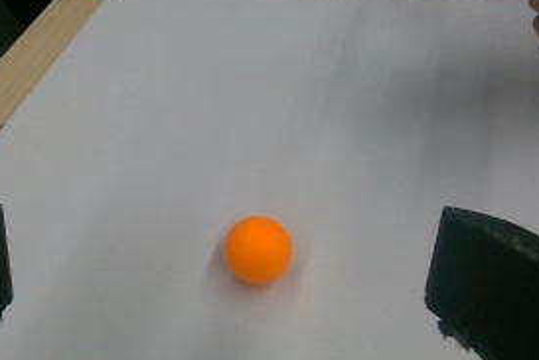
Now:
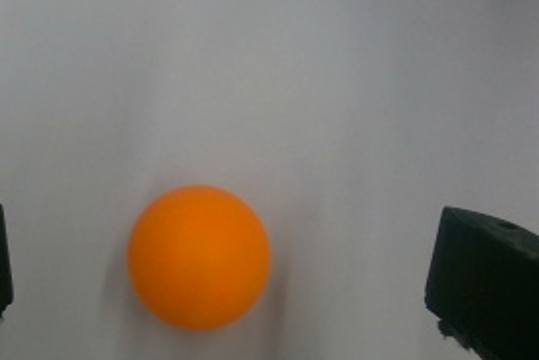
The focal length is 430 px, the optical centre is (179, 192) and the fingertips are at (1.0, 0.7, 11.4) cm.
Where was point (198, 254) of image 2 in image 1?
[255, 244]
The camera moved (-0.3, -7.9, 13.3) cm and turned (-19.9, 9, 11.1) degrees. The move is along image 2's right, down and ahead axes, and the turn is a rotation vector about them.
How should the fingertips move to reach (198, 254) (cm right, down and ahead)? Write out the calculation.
Same point in image 1: (255, 244)
Lens distortion: small
With the camera's turn undone = (255, 244) rotated by (19.9, -9, -11.1) degrees = (181, 84)
Disparity in y = 84 - 254 = -170 px
Pixels from centre = 84 - 192 = -108 px
Depth = (focal length * move down - pixels from centre * move ahead) / disparity = (430 * (-7.9) - (-108) * 13.3) / (-170) = (-3397 - (-1436.4)) / (-170) = -1960.6 / (-170) = 11.5 cm
Right of the camera = (x - centre x) * depth / focal length = (198 - 179) * 11.5 / 430 = 0.5 cm
Down from the camera = (y - centre y) * depth / focal length = (254 - 192) * 11.5 / 430 = 1.7 cm
Offset = (right, down, depth) - fingertips = (0.5, 1.7, 11.5) - (1.0, 0.7, 11.4) = (-0.5, 1.0, 0.1) cm
If I closed now, would that point be between the fingertips? yes
